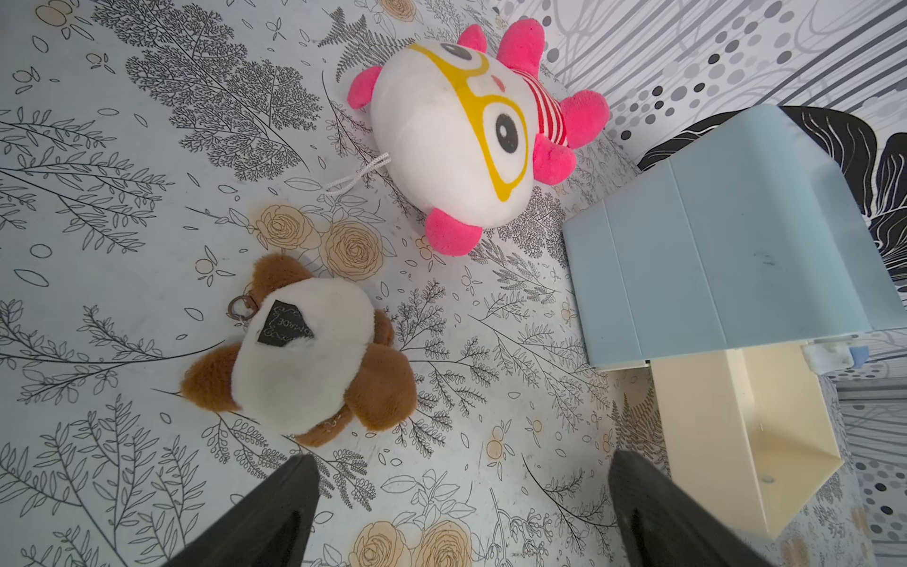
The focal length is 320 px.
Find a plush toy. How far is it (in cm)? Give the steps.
Position in the image: (316, 369)
Endpoints: (246, 332), (415, 402)
Size in pixels = sqrt((415 - 246)^2 + (402 - 332)^2) = 183 px
Actual size: about 9.0 cm
Depth = focal length * actual size / size in pixels = 320 * 9.0 / 183 = 15.7 cm
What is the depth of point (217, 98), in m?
0.191
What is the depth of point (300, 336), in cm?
14.4
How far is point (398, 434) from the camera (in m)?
0.190
